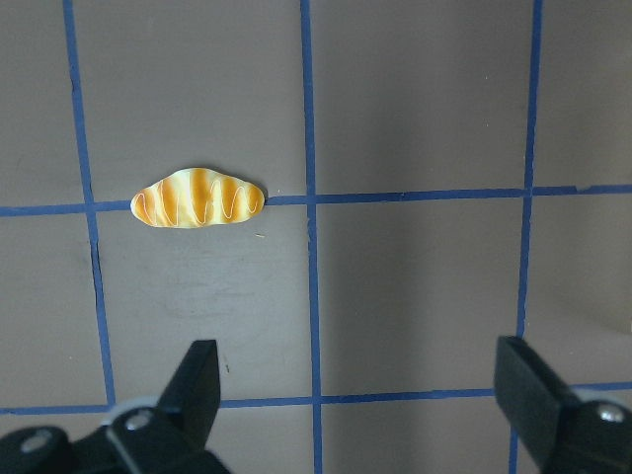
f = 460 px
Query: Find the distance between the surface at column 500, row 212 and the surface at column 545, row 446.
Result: 41.2 cm.
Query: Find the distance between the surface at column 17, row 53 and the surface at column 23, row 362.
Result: 32.5 cm.
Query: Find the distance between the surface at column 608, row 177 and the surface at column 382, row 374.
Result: 32.4 cm.
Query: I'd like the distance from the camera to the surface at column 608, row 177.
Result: 48.9 cm.
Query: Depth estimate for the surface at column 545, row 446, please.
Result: 11.0 cm.
